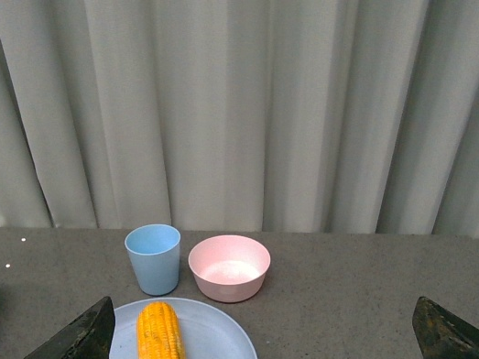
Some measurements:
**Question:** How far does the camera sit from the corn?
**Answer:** It's about 38.4 cm away.

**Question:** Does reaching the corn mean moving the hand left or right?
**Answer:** Left, no doubt.

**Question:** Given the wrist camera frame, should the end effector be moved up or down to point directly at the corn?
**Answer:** Direction: down.

